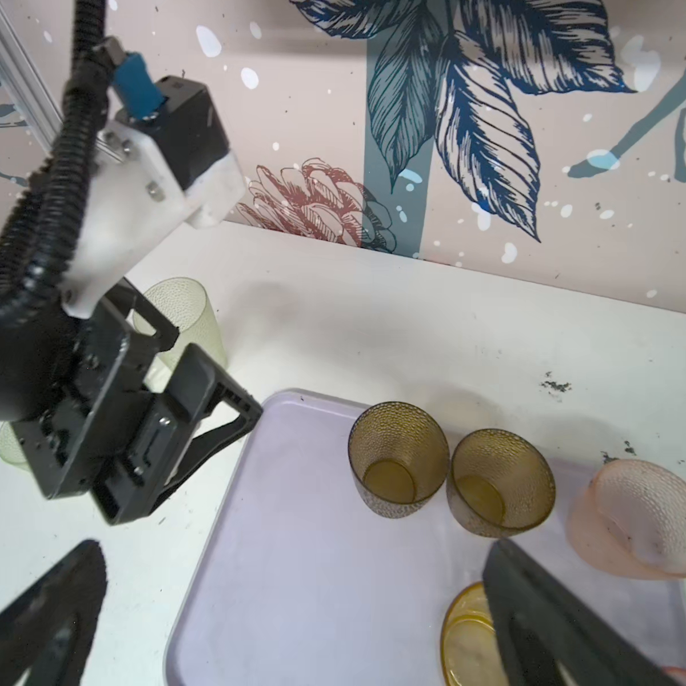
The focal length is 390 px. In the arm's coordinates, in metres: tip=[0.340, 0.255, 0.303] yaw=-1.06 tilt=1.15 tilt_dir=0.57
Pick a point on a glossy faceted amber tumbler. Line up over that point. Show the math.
Glossy faceted amber tumbler: at (398, 453)
Spot straight below the gripper: (341, 634)
Gap right in the image ≈ 0.067 m
Gap up in the image ≈ 0.130 m
Image right, in the arm's axes = (cos(yaw), sin(yaw)) = (cos(-1.06), sin(-1.06)) = (0.489, -0.872)
Image up, in the arm's axes = (-sin(yaw), cos(yaw)) = (0.872, 0.489)
Move = gap right * image right + gap up * image up = 0.067 * (0.489, -0.872) + 0.130 * (0.872, 0.489) = (0.146, 0.005) m
Goal = tip + move = (0.340, 0.255) + (0.146, 0.005) = (0.486, 0.260) m
Length of the move = sqrt(0.146^2 + 0.005^2) = 0.146 m
Lined up to begin with (within 0.02 m)? 0.146 >= 0.02, so no
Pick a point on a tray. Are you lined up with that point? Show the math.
Tray: at (322, 591)
Spot straight below the gripper: (341, 634)
Gap right in the image ≈ -0.014 m
Gap up in the image ≈ 0.028 m
Image right, in the arm's axes = (cos(yaw), sin(yaw)) = (cos(-1.06), sin(-1.06)) = (0.489, -0.872)
Image up, in the arm's axes = (-sin(yaw), cos(yaw)) = (0.872, 0.489)
Move = gap right * image right + gap up * image up = -0.014 * (0.489, -0.872) + 0.028 * (0.872, 0.489) = (0.018, 0.026) m
Goal = tip + move = (0.340, 0.255) + (0.018, 0.026) = (0.358, 0.281) m
Length of the move = sqrt(0.018^2 + 0.026^2) = 0.032 m
Lined up (within 0.02 m)? 0.032 >= 0.02, so no
